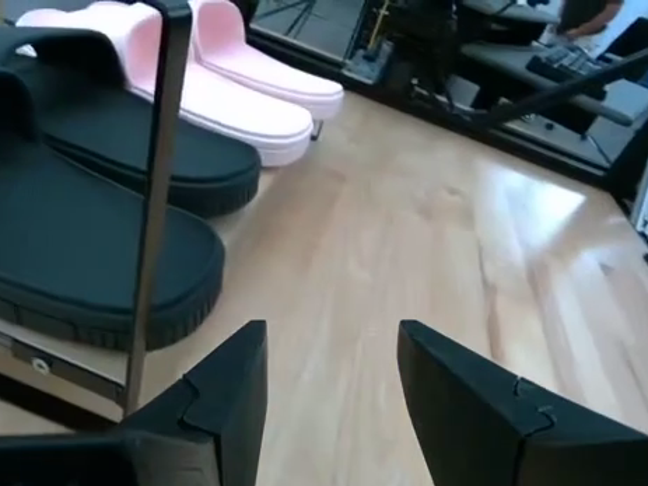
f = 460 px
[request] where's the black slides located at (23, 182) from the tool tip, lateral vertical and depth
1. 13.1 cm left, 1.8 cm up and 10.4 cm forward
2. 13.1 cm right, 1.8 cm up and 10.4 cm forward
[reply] 1
